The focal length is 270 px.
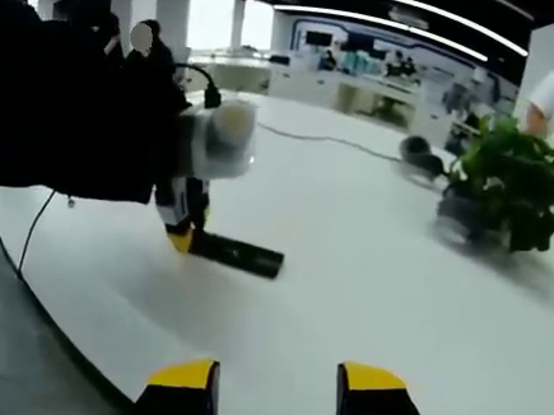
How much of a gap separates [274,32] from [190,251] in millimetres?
5875

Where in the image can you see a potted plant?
[516, 183]

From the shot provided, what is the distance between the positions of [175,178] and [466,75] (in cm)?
558.5

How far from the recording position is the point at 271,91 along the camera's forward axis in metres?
2.739

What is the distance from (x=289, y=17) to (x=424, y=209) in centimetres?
572.3

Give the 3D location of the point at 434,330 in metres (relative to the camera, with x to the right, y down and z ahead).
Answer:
(0.203, 0.151, 0.275)

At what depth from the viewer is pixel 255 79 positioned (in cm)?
309.3

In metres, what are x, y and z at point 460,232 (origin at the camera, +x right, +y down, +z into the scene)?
(0.345, 0.038, 0.422)

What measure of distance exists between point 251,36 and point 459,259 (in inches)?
220.03

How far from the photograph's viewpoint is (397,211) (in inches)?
19.45

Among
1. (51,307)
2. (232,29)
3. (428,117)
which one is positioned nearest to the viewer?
(51,307)

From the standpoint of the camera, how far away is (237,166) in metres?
0.235

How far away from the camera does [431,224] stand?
47.6 cm

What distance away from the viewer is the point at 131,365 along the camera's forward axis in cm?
20.3

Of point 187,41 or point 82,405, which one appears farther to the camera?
point 187,41

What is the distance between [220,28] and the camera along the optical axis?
4.111 metres

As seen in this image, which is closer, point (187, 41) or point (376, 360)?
point (376, 360)

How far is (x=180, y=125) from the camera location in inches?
8.77
